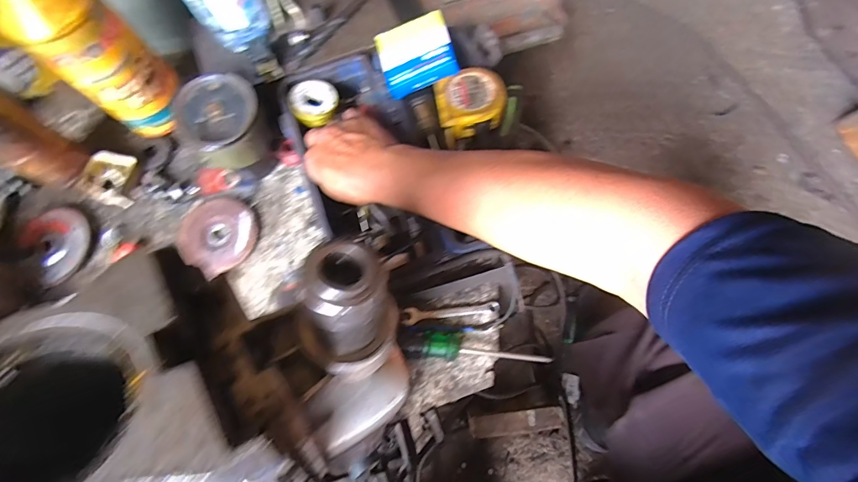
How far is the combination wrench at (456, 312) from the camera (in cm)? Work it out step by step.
Edges: (401, 318), (499, 311)
True size across the line of sight ≈ 11.7 cm
Size in pixels = √((499 - 401)² + (318 - 311)²) = 98 px
Focal length ≈ 400 px
Distance = focal length × true size / size in pixels = 400 × 11.7 / 98 = 47.8 cm
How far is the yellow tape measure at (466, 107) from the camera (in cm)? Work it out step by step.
Edges: (438, 118), (505, 86)
True size across the line of sight ≈ 8.3 cm
Size in pixels = √((505 - 438)² + (118 - 86)²) = 74 px
Distance = focal length × true size / size in pixels = 400 × 8.3 / 74 = 44.9 cm
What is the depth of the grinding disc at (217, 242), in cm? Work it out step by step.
Edges: (245, 202), (189, 265)
True size across the line of sight ≈ 10.5 cm
Size in pixels = √((245 - 189)² + (265 - 202)²) = 84 px
Distance = focal length × true size / size in pixels = 400 × 10.5 / 84 = 50.0 cm
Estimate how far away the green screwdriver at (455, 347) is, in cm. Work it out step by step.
Edges: (402, 349), (552, 359)
True size across the line of sight ≈ 16.9 cm
Size in pixels = √((552 - 402)² + (359 - 349)²) = 150 px
Distance = focal length × true size / size in pixels = 400 × 16.9 / 150 = 45.1 cm
